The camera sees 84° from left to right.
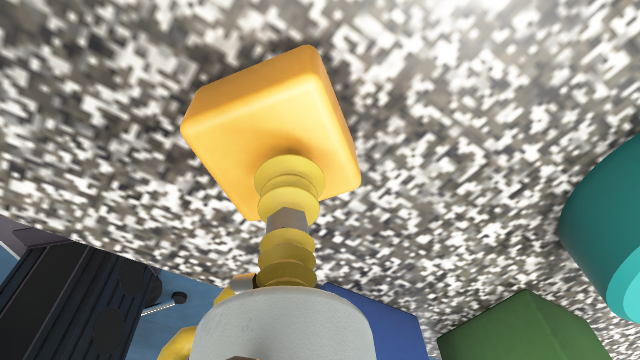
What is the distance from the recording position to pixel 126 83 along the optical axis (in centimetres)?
14.8

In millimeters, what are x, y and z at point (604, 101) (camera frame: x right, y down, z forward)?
(132, -37, 165)

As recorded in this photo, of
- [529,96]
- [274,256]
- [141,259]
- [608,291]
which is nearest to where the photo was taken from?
[274,256]

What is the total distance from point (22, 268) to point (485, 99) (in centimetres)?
122.9

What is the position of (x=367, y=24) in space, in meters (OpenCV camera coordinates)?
(0.018, -0.060, 0.137)

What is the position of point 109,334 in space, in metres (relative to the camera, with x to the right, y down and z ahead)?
(-0.529, 0.388, 0.889)

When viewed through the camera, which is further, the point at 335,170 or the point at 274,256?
the point at 335,170

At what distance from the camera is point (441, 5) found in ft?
0.441

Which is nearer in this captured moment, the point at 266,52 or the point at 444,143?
the point at 266,52

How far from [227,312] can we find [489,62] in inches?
5.61

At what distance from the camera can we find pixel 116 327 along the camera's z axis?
3.012 ft

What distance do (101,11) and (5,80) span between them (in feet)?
0.178

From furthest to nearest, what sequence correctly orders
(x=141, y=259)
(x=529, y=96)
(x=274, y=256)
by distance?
1. (x=141, y=259)
2. (x=529, y=96)
3. (x=274, y=256)

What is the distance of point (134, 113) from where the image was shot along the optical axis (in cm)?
15.6

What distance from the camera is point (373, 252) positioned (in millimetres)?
227

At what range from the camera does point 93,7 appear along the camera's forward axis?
129 mm

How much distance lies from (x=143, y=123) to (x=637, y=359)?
0.491m

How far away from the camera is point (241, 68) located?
14.6 centimetres

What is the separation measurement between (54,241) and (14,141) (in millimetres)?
1086

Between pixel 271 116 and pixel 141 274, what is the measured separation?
43.86 inches

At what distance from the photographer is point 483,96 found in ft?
0.524

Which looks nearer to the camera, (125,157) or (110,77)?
(110,77)

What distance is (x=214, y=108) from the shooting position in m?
0.123
